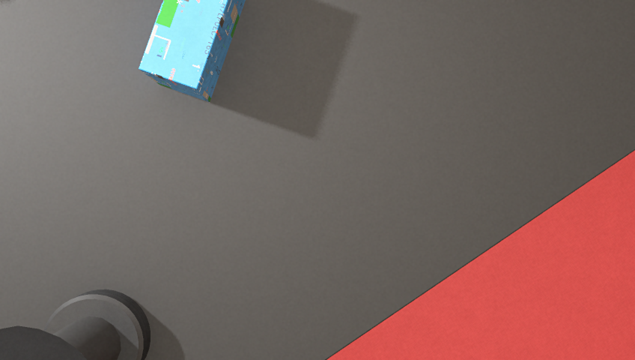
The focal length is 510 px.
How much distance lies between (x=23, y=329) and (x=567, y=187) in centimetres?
56.6

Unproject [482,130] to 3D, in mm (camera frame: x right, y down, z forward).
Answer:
(191, -57, 585)

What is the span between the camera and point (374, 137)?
22.79 inches

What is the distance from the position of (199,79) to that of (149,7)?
0.467ft

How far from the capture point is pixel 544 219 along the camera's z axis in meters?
1.271

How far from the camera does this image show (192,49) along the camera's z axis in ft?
1.620

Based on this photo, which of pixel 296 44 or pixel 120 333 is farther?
pixel 296 44

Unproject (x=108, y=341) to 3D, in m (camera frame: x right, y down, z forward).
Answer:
(-0.207, 0.159, 0.499)

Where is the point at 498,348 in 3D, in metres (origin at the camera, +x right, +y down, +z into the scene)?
(0.450, 0.419, 1.260)

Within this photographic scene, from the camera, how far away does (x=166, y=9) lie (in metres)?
0.493

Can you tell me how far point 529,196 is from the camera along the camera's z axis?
1.923 ft

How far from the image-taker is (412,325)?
1.251 metres

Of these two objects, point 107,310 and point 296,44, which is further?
point 296,44

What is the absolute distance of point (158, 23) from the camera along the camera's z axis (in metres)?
0.493

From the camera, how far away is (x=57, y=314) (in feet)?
1.722

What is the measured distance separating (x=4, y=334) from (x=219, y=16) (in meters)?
0.329

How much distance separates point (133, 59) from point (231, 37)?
0.369ft

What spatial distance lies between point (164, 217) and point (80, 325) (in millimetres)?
137

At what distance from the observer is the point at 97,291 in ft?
1.794

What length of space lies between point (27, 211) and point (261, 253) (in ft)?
0.861
